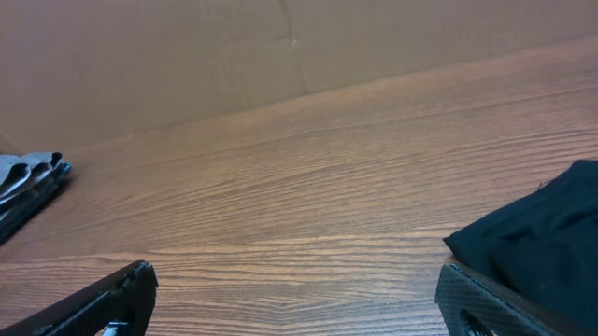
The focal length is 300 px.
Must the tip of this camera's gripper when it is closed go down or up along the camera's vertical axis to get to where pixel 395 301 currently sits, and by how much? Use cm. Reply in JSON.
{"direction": "down", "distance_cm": 7.4}

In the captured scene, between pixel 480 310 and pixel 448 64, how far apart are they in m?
0.57

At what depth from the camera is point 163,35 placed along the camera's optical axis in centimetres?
58.4

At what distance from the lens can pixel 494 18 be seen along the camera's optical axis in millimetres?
493

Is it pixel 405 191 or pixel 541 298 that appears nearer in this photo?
pixel 541 298

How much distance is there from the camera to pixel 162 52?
23.92 inches

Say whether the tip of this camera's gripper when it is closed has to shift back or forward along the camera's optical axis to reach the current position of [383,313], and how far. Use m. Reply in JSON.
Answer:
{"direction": "forward", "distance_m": 0.145}

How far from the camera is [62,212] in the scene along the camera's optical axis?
0.53 metres

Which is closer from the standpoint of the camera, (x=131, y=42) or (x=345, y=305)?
(x=345, y=305)

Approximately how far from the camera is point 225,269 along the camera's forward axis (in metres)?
0.32

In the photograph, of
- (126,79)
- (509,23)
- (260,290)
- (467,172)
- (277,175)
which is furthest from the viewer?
(126,79)

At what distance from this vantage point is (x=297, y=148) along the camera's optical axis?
470 mm

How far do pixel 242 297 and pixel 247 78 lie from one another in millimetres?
451

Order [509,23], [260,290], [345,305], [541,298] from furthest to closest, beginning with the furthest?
[509,23] → [260,290] → [345,305] → [541,298]

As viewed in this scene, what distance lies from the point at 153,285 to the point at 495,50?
2.055 feet

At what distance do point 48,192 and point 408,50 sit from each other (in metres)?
0.73

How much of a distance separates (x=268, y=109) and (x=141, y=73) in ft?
0.94

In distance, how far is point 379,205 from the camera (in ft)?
1.08

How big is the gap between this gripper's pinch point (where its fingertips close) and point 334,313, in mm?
182

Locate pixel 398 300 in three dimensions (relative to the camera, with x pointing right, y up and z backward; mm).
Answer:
(83, -108, -244)

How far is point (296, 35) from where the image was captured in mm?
553

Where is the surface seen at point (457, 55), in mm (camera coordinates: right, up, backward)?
(287, 198, -536)

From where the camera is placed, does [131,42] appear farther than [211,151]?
Yes

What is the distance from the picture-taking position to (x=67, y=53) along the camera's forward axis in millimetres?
636

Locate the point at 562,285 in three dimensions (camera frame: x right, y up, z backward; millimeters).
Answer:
(176, -78, -198)

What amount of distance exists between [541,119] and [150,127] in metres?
0.74

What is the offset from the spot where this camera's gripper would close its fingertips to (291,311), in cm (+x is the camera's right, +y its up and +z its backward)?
(-0.4, -9.1, -16.8)
